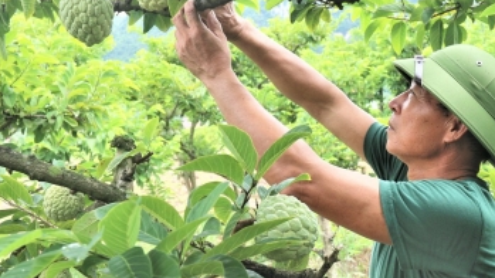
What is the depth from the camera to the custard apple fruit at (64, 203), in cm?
193.1
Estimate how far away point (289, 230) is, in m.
1.23
